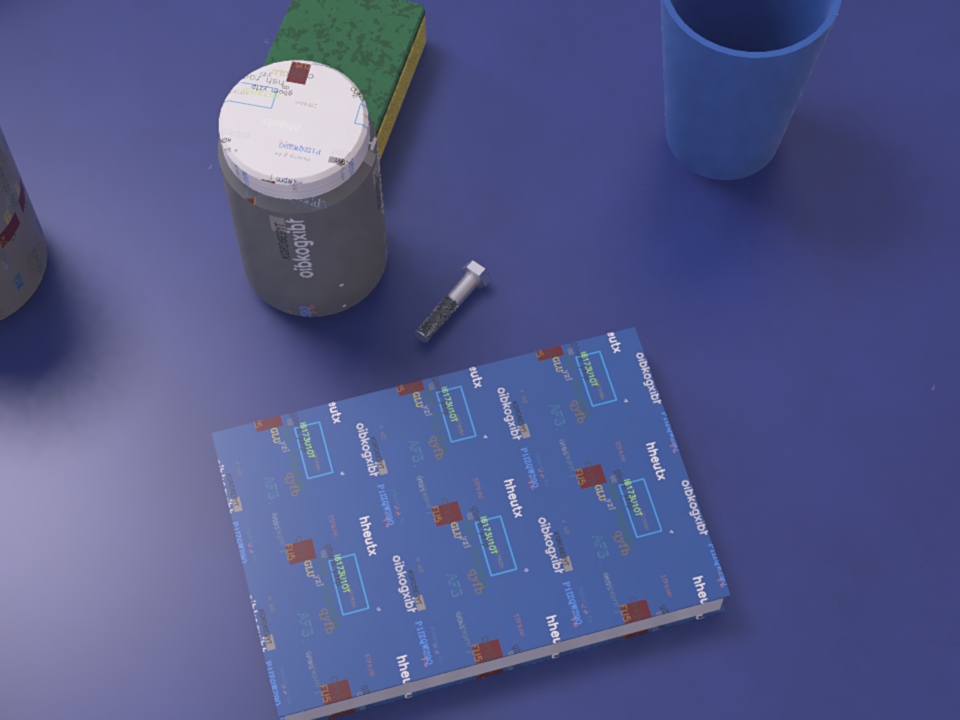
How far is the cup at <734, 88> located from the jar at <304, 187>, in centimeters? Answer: about 19.6 cm
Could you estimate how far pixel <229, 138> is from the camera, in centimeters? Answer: about 79.3 cm
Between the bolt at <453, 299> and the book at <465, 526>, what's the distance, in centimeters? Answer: about 11.7 cm
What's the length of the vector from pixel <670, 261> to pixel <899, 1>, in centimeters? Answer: about 19.4 cm
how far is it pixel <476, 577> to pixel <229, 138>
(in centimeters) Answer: about 21.0 cm
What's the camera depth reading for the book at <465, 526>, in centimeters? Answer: about 81.7 cm
